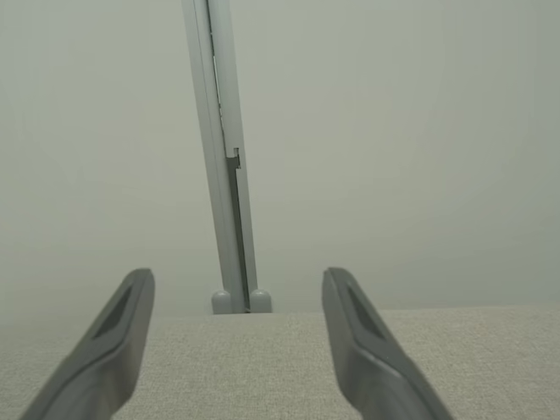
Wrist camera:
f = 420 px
(1) What's the z-distance of the surface at (205, 227) from the camera (inches)?
Solution: 29.2 inches.
(2) Let me know the depth of the surface at (271, 203). Measure in inches.
Solution: 28.5 inches.
(3) how far away is the surface at (492, 27) from the camera in this shot
Measure in inches.
Solution: 25.1 inches.
